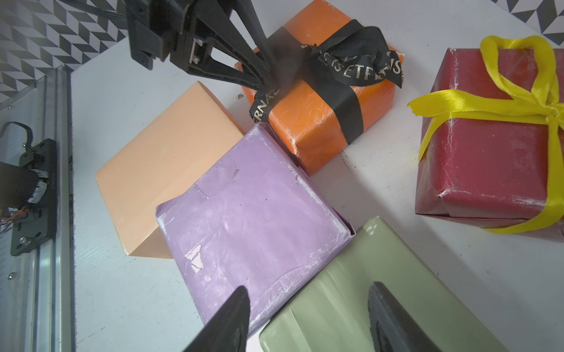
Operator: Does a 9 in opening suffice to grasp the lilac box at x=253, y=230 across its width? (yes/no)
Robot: yes
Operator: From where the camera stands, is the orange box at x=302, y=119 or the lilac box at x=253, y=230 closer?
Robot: lilac box
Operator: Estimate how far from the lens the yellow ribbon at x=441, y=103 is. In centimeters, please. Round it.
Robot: 17
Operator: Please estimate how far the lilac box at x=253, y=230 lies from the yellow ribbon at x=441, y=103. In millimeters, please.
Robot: 192
